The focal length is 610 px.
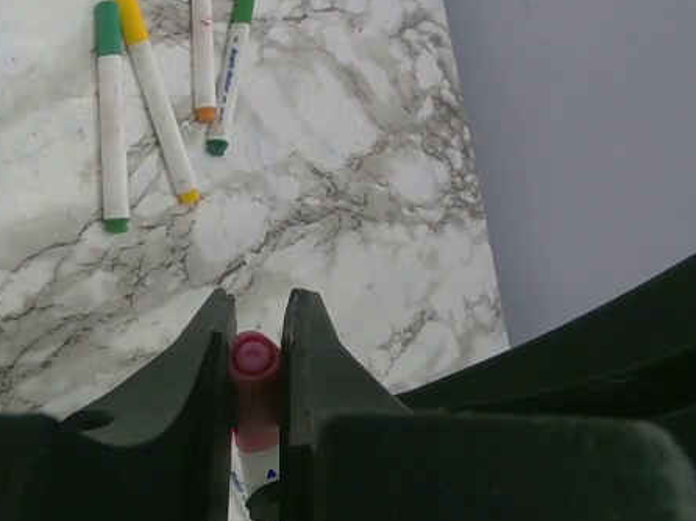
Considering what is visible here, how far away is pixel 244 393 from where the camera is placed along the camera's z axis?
121 mm

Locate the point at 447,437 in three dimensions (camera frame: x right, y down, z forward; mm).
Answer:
(5, 10, 34)

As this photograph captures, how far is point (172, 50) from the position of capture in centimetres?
34.8

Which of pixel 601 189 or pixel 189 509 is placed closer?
pixel 189 509

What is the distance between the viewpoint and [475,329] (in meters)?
0.65

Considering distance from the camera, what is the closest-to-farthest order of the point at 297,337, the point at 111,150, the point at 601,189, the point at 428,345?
the point at 297,337 < the point at 111,150 < the point at 428,345 < the point at 601,189

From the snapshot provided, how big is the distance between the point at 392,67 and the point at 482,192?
223 millimetres

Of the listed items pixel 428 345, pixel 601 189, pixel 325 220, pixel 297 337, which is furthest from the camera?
pixel 601 189

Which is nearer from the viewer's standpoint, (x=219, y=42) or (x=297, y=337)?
(x=297, y=337)

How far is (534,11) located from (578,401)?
0.60 meters

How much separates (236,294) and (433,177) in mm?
290

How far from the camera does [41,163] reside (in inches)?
10.93

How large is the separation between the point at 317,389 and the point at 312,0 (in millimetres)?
442

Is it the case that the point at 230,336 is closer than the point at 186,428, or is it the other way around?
the point at 186,428

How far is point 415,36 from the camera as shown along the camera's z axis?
0.60 meters

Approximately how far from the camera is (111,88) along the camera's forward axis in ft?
0.99

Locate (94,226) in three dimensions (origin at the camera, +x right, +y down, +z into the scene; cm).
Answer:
(-12.9, -1.7, 30.0)

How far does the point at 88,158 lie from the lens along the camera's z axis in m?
0.30

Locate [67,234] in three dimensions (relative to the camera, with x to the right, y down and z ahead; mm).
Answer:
(-137, -12, 287)

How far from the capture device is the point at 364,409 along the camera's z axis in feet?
0.26

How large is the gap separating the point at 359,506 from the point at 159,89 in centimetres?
32.6

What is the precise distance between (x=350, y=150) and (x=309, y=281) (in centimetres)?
12.1

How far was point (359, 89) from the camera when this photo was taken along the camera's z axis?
20.08 inches
